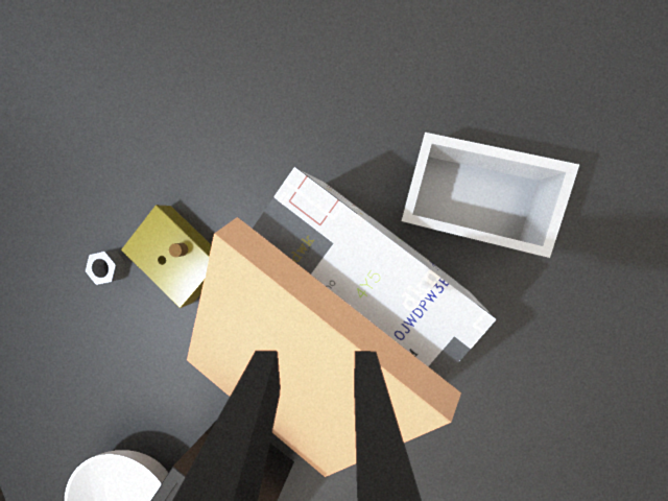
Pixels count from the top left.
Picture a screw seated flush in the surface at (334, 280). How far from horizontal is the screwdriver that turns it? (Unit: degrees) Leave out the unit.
90
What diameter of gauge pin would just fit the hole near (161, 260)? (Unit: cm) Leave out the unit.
0.8
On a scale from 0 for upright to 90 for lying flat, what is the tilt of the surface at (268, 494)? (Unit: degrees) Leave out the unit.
0
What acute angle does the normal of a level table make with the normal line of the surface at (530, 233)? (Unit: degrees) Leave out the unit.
90
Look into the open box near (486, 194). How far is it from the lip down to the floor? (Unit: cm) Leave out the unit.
4.7
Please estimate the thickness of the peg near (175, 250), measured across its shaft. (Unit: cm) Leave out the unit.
1.1
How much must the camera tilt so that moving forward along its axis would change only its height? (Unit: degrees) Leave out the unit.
11
